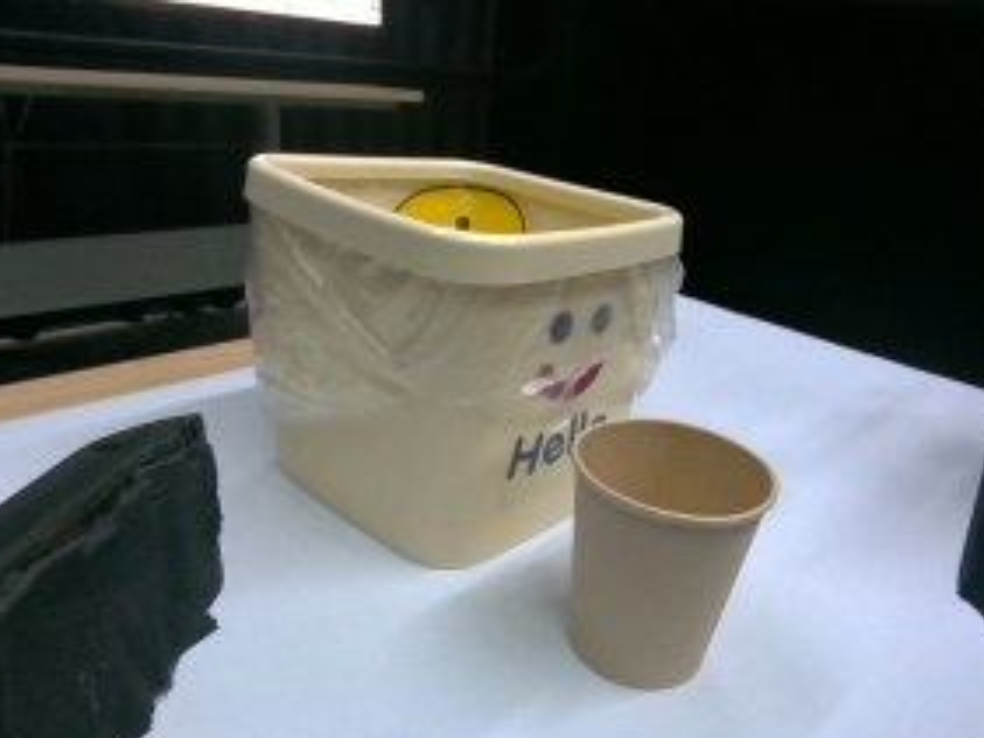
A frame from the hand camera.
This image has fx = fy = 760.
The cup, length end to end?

4.0 inches.

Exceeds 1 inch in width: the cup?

Yes.

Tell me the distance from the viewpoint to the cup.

9.6 inches.

